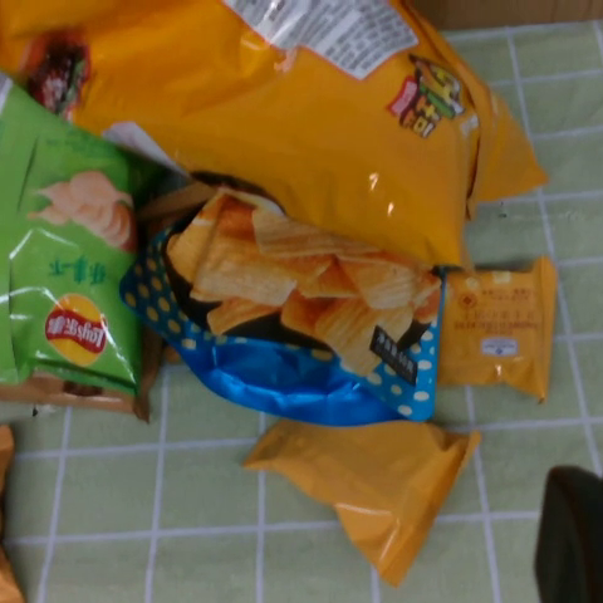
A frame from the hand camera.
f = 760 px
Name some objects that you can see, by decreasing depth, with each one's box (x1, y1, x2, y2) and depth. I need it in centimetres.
1. small orange snack packet: [438, 258, 557, 401]; 32.9 cm
2. small orange snack packet: [244, 420, 481, 587]; 30.4 cm
3. blue chip bag: [121, 192, 445, 426]; 28.9 cm

